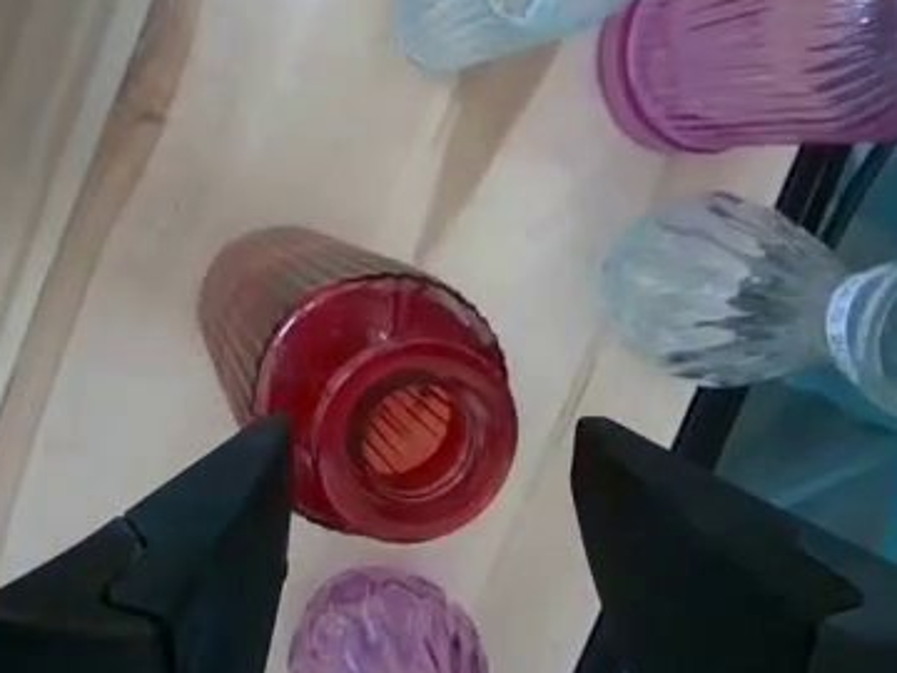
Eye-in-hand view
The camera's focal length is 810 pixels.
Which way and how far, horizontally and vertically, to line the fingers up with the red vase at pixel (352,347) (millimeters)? left by 13 / up by 5
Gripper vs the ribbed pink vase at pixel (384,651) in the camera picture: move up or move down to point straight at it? down
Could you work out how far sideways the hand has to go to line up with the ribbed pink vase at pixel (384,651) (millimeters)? left by 7
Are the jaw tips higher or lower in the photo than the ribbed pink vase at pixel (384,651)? higher
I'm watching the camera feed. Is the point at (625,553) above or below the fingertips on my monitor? below
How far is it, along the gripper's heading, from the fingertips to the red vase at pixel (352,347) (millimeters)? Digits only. 26
